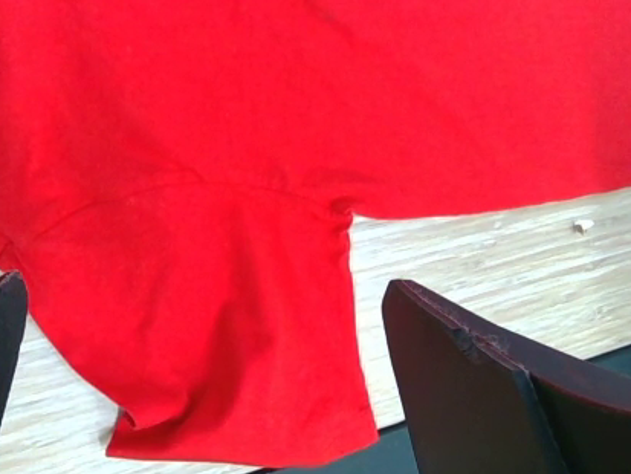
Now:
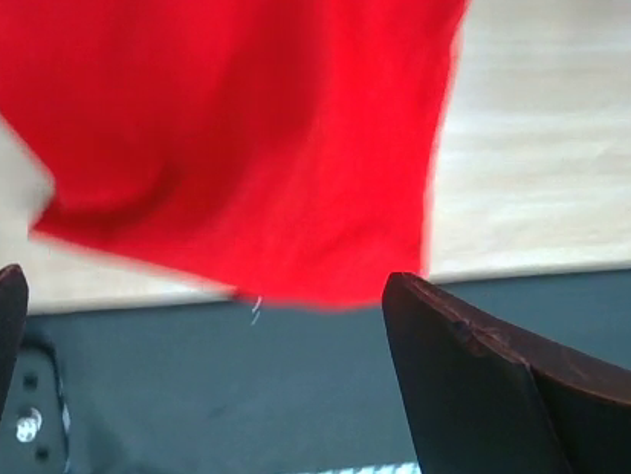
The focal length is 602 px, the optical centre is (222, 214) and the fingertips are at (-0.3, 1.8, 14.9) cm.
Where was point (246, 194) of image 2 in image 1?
[247, 393]
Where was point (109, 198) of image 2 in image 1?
[159, 415]
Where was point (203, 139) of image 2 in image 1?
[213, 363]
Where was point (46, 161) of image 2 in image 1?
[114, 399]
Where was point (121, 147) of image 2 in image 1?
[161, 379]
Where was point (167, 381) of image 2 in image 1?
out of view
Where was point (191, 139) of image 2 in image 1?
[205, 364]
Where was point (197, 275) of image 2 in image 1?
[226, 457]
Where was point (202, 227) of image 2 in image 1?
[223, 421]
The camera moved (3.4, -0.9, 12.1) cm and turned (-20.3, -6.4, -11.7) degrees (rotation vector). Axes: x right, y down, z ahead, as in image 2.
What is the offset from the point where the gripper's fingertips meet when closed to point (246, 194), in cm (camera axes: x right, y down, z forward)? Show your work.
Same point in image 1: (247, 393)
Lens distortion: small
Corrected for the turn = (247, 393) rotated by (20.3, 6.4, 11.7) degrees = (298, 185)
Disparity in x = 298 - 246 = 52 px
Pixels from centre = 298 - 222 = 76 px
Depth = (focal length * move right - pixels from centre * move ahead) / disparity = (602 * 3.4 - 76 * 12.1) / 52 = (2046.8 - 919.6) / 52 = 1127.2 / 52 = 21.7 cm
Right of the camera = (x - centre x) * depth / focal length = (246 - 222) * 21.7 / 602 = 0.9 cm
Down from the camera = (y - centre y) * depth / focal length = (194 - 214) * 21.7 / 602 = -0.7 cm
Offset = (right, down, depth) - fingertips = (0.9, -0.7, 21.7) - (-0.3, 1.8, 14.9) = (1.2, -2.5, 6.8) cm
Between the fingers? no
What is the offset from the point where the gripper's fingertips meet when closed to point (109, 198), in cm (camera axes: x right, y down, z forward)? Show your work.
Same point in image 1: (159, 415)
Lens distortion: small
Corrected for the turn = (159, 415) rotated by (20.3, 6.4, 11.7) degrees = (212, 186)
Disparity in x = 212 - 109 = 103 px
Pixels from centre = 212 - 222 = -10 px
Depth = (focal length * move right - pixels from centre * move ahead) / disparity = (602 * 3.4 - (-10) * 12.1) / 103 = (2046.8 - (-121)) / 103 = 2167.8 / 103 = 21.0 cm
Right of the camera = (x - centre x) * depth / focal length = (109 - 222) * 21.0 / 602 = -3.9 cm
Down from the camera = (y - centre y) * depth / focal length = (198 - 214) * 21.0 / 602 = -0.6 cm
Offset = (right, down, depth) - fingertips = (-3.9, -0.6, 21.0) - (-0.3, 1.8, 14.9) = (-3.6, -2.4, 6.1) cm
Between the fingers? no
